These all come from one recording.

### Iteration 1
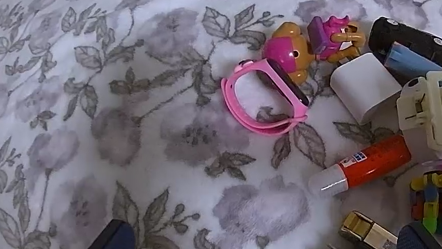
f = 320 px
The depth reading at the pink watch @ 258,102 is 0.255 meters.

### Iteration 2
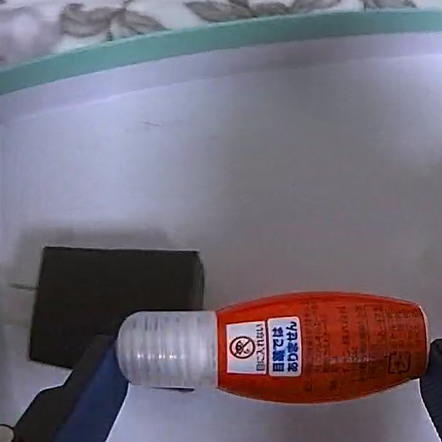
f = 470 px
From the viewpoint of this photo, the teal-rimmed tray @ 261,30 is 0.178 meters away.
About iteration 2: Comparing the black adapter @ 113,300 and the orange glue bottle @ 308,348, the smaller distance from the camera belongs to the orange glue bottle.
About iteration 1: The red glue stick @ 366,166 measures 0.021 meters across.
